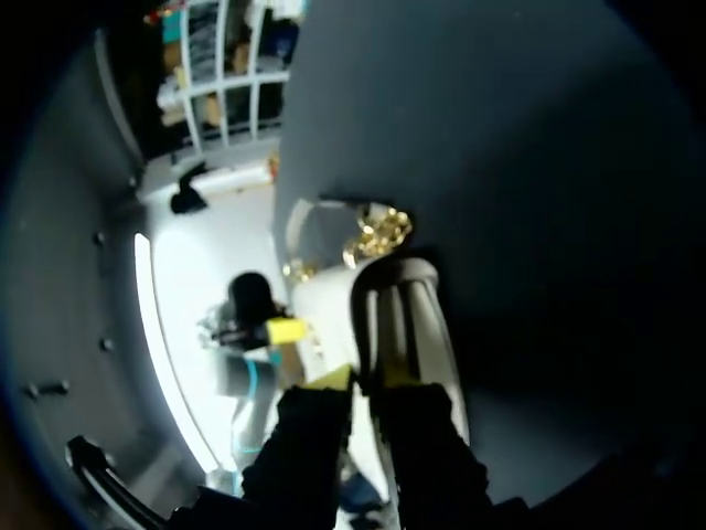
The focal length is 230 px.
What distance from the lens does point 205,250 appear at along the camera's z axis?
230.1cm

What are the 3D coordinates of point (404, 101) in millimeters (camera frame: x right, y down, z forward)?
(19, -82, 88)

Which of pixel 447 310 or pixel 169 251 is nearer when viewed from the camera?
pixel 447 310

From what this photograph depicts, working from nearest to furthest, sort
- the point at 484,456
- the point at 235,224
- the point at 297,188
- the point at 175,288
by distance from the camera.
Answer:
the point at 484,456, the point at 297,188, the point at 175,288, the point at 235,224

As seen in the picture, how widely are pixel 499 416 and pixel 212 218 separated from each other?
3.116 meters

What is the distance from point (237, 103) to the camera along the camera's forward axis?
2.391 m

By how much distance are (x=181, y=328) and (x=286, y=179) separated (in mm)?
2632

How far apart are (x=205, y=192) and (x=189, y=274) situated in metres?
1.103

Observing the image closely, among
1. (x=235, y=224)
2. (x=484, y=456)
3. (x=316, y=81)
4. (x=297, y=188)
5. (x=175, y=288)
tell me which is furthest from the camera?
(x=235, y=224)

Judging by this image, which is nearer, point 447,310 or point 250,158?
point 447,310

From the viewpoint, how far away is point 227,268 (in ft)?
7.735

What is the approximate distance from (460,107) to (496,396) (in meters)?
0.121

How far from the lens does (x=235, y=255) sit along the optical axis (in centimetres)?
242.4

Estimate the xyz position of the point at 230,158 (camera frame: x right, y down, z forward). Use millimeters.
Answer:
(-1900, -1646, 2651)

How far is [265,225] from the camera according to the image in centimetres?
265.0

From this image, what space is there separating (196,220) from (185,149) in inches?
56.26

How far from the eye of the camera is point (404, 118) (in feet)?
0.307

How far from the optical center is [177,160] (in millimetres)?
2370

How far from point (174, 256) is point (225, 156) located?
5.178 feet

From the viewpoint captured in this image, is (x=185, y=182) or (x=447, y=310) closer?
(x=447, y=310)

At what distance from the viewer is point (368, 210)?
13.4cm

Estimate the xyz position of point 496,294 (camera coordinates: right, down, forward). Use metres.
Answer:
(0.050, 0.007, 0.078)

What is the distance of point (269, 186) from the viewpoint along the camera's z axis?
2.802 meters
